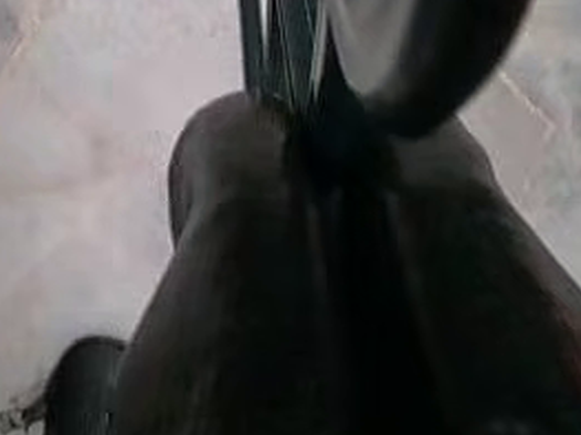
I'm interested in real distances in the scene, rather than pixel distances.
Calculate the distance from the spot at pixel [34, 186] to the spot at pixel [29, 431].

around 17cm

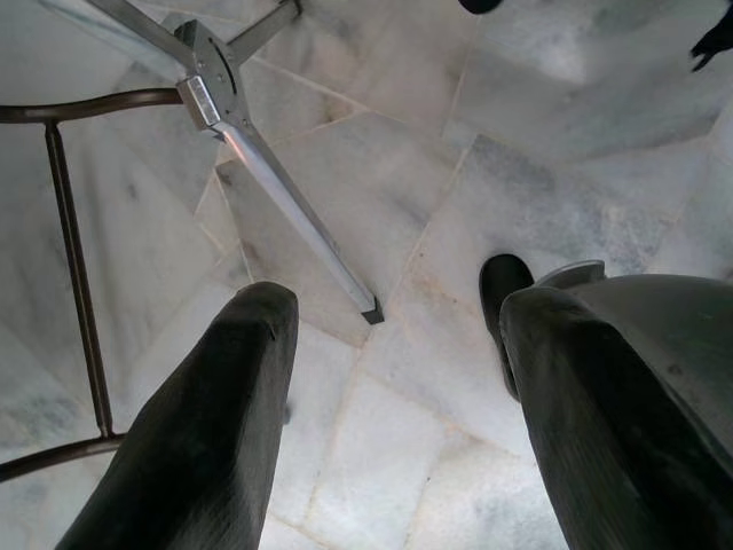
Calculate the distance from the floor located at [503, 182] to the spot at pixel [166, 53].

around 43cm

